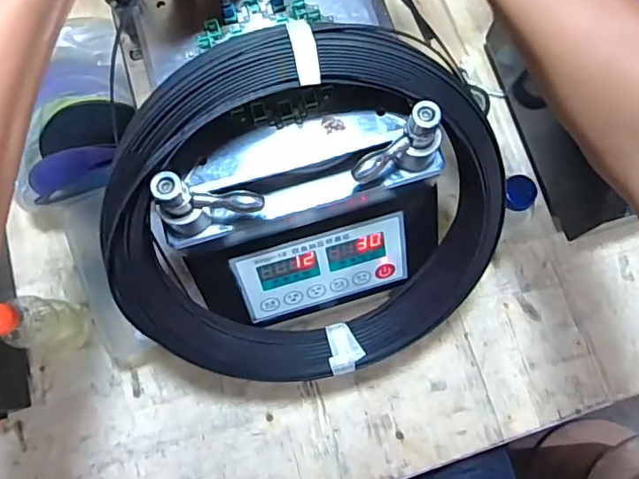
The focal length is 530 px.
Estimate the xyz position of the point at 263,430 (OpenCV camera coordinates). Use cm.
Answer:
(-6.0, 21.0, 58.7)

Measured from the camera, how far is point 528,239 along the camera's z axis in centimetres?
62.4

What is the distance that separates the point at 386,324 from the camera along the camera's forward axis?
487 mm

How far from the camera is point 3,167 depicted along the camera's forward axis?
9.90 inches

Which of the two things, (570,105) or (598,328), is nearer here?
(570,105)

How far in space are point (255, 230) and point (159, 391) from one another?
0.843 ft

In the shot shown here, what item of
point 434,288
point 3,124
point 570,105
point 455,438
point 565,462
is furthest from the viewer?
point 565,462

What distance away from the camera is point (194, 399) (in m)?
0.596

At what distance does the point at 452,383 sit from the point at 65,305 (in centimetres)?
43.8

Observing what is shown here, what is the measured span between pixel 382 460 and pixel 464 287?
24.6 cm

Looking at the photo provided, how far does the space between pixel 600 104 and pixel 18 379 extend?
0.599m

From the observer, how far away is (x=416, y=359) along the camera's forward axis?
1.974 feet

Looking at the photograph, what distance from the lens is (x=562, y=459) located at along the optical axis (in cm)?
118.7

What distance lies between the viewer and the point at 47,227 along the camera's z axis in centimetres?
64.5

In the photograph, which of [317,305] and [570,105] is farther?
[317,305]

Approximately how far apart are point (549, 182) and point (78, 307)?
1.851 feet

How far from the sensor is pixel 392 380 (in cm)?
59.8

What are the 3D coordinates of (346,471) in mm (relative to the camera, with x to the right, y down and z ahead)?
(31, 252, 577)

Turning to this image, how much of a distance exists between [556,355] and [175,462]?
1.452 ft

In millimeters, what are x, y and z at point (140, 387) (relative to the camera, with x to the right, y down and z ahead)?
(-197, 164, 599)

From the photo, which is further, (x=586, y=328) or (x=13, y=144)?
(x=586, y=328)

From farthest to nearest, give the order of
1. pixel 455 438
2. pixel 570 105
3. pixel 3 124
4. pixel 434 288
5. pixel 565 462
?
pixel 565 462 → pixel 455 438 → pixel 434 288 → pixel 570 105 → pixel 3 124

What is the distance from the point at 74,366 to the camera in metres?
0.604
